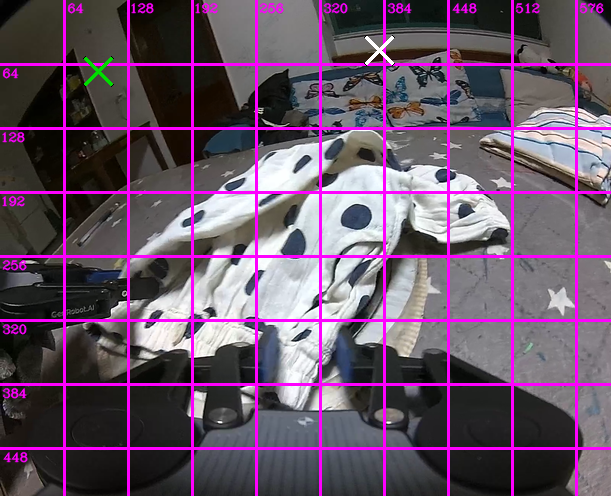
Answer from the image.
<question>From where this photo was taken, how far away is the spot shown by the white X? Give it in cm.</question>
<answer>Approximately 175.8 centimetres</answer>
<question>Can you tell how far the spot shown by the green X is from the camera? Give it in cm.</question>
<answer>Approximately 179.1 centimetres</answer>
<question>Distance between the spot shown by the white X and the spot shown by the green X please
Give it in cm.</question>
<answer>Approximately 274.1 centimetres</answer>
